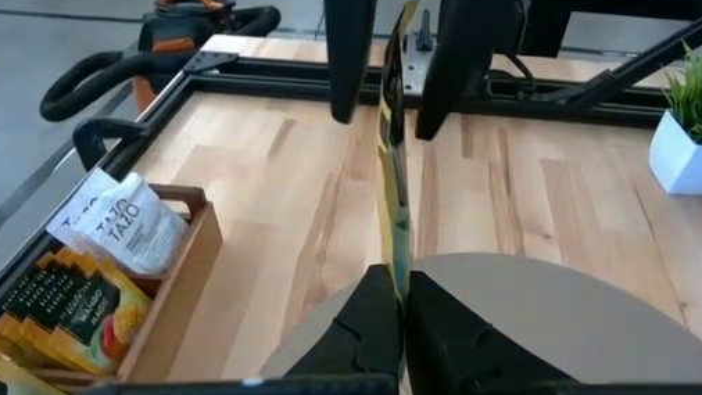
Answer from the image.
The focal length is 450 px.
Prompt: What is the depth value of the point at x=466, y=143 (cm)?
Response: 52.7

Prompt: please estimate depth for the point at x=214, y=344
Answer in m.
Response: 0.340

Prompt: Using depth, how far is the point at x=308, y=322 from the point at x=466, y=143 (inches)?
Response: 11.5

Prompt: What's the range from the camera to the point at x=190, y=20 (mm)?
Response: 1490

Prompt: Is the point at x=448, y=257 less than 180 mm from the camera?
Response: no

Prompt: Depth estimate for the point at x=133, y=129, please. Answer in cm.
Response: 50.3

